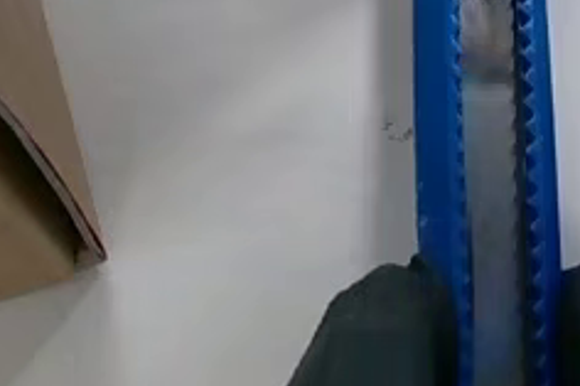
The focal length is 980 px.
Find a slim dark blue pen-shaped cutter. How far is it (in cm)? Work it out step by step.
Location: (485, 94)
Opposite edges: (416, 159), (554, 159)
Apparent size = 554 - 416 = 138 px
Real size ≈ 1.6 cm
Depth = focal length * real size / apparent size = 980 * 1.6 / 138 = 11.4 cm
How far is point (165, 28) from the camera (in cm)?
12.0
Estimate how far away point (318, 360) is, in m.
0.078
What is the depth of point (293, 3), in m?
0.122
